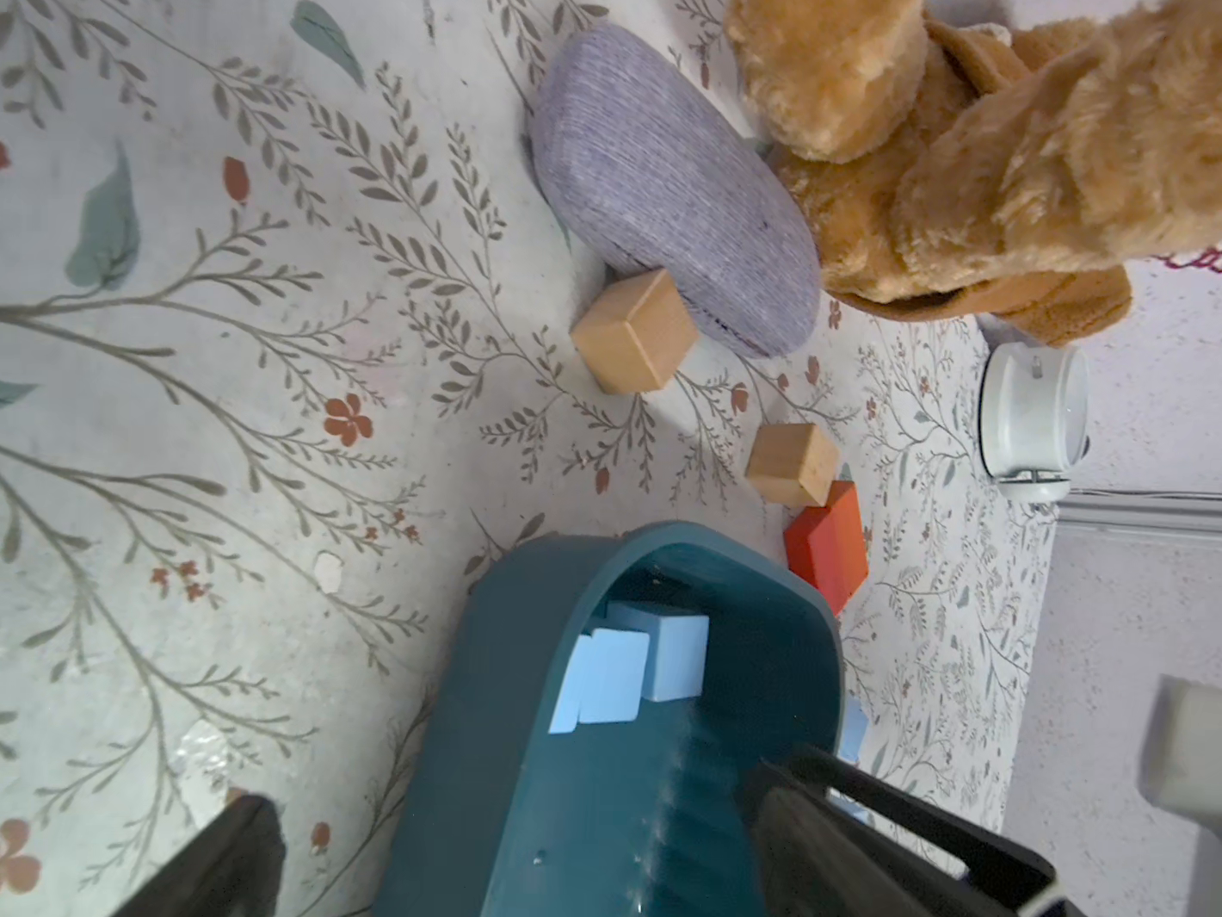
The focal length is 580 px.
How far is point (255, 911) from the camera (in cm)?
7.6
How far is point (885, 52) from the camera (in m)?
0.18
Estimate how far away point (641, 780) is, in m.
0.24
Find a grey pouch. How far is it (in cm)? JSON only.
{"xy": [675, 199], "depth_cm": 19.2}
